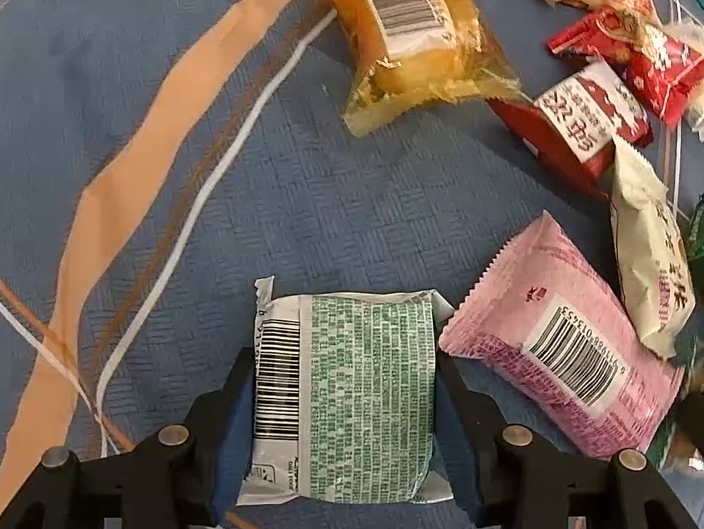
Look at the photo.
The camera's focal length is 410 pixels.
Sliding the barcode strip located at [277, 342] straight sideways in the image until it meets the orange translucent packet located at [421, 43], which direction would it travel: right or left? right
In 'from the camera, the barcode strip is on the ___ of the orange translucent packet located at [421, 43]', which option is correct, left or right? left
